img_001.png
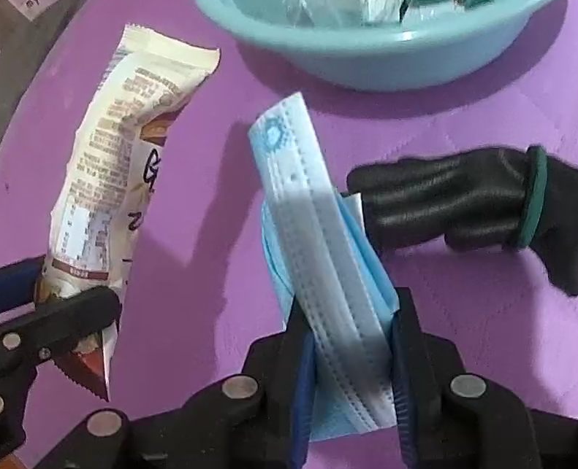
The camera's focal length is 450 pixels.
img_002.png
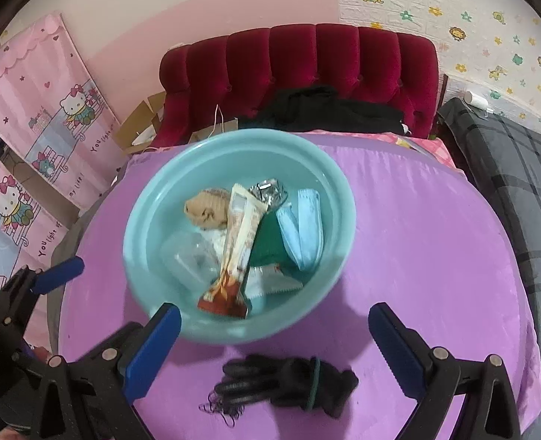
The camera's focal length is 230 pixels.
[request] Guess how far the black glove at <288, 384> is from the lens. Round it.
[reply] That's 0.18 m.
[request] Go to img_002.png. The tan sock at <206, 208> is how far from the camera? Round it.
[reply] Depth: 0.26 m.
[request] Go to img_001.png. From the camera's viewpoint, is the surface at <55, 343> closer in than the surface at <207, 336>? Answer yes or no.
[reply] yes
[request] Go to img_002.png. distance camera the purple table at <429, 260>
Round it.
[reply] Its depth is about 0.25 m.
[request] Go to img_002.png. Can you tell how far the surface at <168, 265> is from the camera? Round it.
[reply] About 0.22 m.
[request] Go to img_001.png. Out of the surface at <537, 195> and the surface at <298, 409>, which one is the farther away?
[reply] The surface at <537, 195> is further.
